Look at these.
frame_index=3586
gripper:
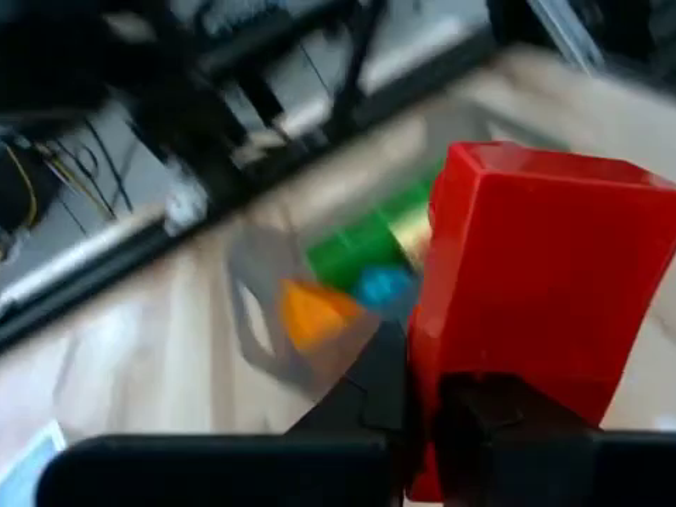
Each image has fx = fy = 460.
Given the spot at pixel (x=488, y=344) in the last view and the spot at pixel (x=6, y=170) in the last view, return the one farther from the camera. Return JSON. {"estimate": "spot at pixel (x=6, y=170) in the last view"}
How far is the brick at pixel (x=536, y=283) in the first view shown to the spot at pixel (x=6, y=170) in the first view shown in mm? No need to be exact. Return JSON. {"estimate_mm": 4880}
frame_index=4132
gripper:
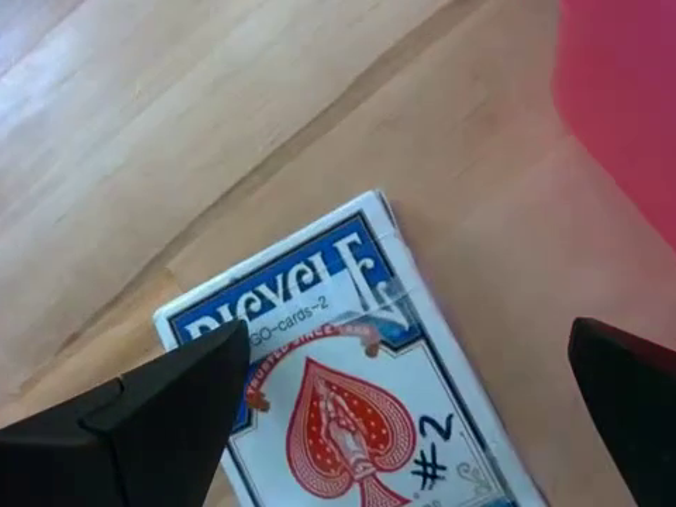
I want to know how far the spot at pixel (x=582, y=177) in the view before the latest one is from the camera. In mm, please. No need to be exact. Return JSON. {"estimate_mm": 61}
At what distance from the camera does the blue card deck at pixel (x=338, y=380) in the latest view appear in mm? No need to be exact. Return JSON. {"estimate_mm": 108}
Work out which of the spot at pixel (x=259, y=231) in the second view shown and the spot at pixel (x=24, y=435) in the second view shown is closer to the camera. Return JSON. {"estimate": "spot at pixel (x=24, y=435) in the second view shown"}
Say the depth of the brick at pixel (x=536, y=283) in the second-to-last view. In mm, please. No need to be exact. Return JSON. {"estimate_mm": 67}
